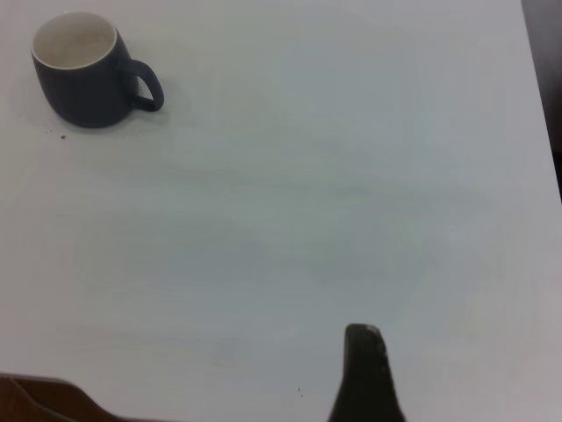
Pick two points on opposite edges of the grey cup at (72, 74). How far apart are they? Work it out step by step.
Actual size ≈ 9.1 cm
Opposite edges: (40, 85), (129, 56)
Size in pixels = sqrt((129 - 40)^2 + (85 - 56)^2) = 94 px
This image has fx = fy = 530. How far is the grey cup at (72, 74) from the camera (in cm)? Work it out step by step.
Depth = focal length * actual size / size in pixels = 530 * 9.1 / 94 = 51.3 cm
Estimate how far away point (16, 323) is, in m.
0.473
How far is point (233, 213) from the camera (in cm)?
53.1
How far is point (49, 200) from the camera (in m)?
0.534
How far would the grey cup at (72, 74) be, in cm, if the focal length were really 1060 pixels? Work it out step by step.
Depth = focal length * actual size / size in pixels = 1060 * 9.1 / 94 = 102.6 cm
